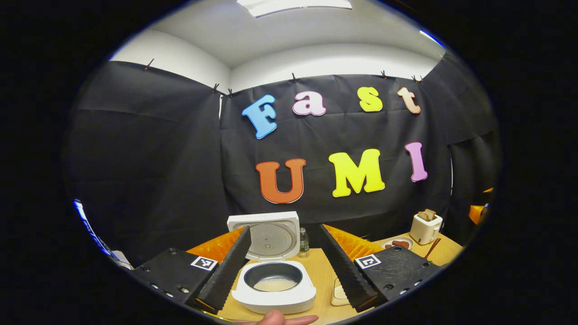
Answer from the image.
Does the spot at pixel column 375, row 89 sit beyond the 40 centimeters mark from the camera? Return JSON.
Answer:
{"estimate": true}
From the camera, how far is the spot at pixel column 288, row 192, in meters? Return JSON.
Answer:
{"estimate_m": 0.832}
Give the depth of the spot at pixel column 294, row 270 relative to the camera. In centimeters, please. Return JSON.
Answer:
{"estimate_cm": 35.6}
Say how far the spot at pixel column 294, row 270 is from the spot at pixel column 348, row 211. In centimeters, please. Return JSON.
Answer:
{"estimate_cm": 49.9}
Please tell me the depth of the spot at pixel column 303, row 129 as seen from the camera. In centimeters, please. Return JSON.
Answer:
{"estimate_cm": 89.0}
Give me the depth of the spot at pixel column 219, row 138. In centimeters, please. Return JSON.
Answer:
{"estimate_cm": 91.5}
